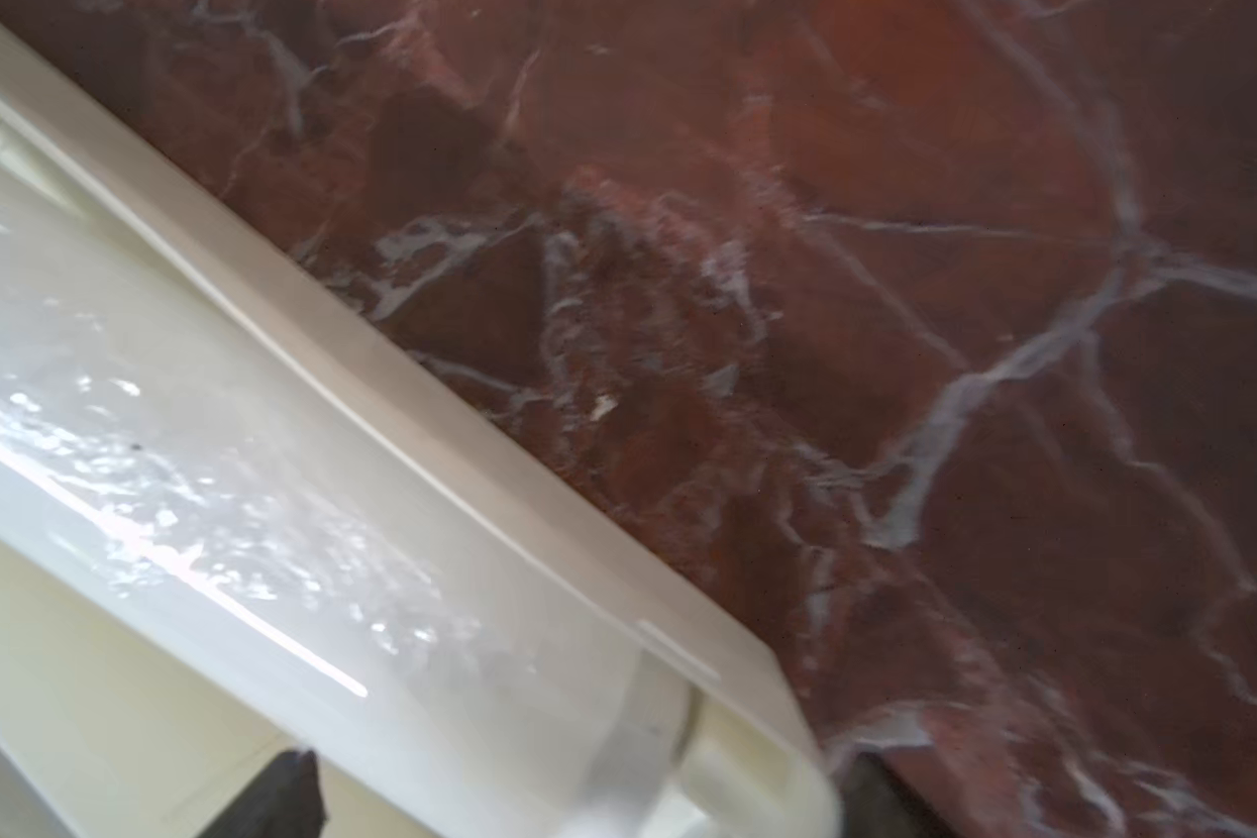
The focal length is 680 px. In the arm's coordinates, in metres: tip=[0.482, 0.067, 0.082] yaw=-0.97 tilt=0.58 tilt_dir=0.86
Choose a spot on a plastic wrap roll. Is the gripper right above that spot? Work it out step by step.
Plastic wrap roll: at (22, 365)
Where the gripper would land: (623, 645)
Gap right in the image ≈ -0.096 m
Gap up in the image ≈ 0.057 m
Image right, in the arm's axes = (cos(yaw), sin(yaw)) = (cos(-0.97), sin(-0.97)) = (0.565, -0.825)
Image up, in the arm's axes = (-sin(yaw), cos(yaw)) = (0.825, 0.565)
Move = gap right · image right + gap up · image up = -0.096 · (0.565, -0.825) + 0.057 · (0.825, 0.565) = (-0.007, 0.111) m
Target = tip + move = (0.482, 0.067) + (-0.007, 0.111) = (0.475, 0.178) m
Distance to move = √((-0.007)² + 0.111²) = 0.111 m
Lined up (within 0.02 m)? 0.111 ≥ 0.02, so no
